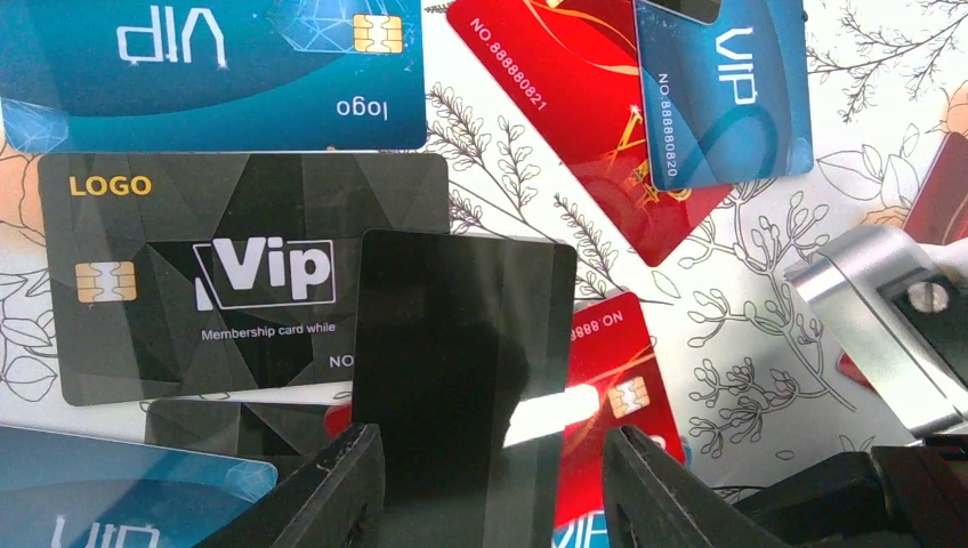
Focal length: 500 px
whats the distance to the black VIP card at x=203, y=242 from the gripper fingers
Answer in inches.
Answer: approx 3.1 inches
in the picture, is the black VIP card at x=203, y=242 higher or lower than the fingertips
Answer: In the picture, the black VIP card at x=203, y=242 appears higher than the fingertips.
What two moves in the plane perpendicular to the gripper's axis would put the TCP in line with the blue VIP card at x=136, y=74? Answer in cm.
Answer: Move 7.7 centimetres to the left and 6.6 centimetres up.
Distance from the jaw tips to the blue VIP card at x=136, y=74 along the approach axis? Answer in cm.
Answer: About 3.9 centimetres along the axis.
